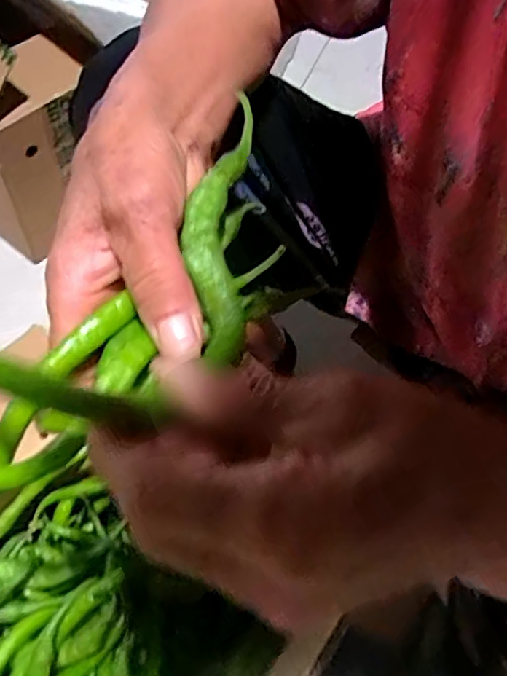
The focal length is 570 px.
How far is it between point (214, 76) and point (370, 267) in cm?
21.2

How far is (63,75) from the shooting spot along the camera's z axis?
69.8 cm

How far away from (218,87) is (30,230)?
0.578 metres

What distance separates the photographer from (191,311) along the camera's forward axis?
21.0 cm

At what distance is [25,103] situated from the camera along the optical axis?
678 millimetres

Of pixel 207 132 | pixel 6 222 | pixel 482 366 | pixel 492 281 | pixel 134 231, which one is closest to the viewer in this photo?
pixel 134 231

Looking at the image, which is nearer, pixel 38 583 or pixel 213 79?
pixel 213 79

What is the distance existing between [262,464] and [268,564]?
2.6cm

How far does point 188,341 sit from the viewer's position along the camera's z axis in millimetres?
209

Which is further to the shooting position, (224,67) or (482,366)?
(482,366)

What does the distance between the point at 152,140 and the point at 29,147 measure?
557 millimetres

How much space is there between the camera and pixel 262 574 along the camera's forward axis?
0.490 ft

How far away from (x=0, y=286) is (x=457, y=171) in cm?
80.3

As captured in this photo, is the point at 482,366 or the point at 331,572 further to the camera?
the point at 482,366

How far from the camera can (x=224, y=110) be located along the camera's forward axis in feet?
0.989

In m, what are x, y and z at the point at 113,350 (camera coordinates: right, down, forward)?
(-0.052, 0.004, 0.214)

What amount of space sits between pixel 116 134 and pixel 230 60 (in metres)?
0.121

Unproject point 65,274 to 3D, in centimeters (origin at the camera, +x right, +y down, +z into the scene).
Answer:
(-7.1, -2.4, 21.6)

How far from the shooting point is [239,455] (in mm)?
164

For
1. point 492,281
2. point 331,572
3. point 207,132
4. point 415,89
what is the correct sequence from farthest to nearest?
point 492,281, point 415,89, point 207,132, point 331,572

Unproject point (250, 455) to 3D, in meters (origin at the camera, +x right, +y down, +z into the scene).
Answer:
(-0.001, 0.034, 0.164)

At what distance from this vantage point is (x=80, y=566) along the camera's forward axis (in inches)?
13.89

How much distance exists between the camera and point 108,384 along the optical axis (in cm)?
20.2
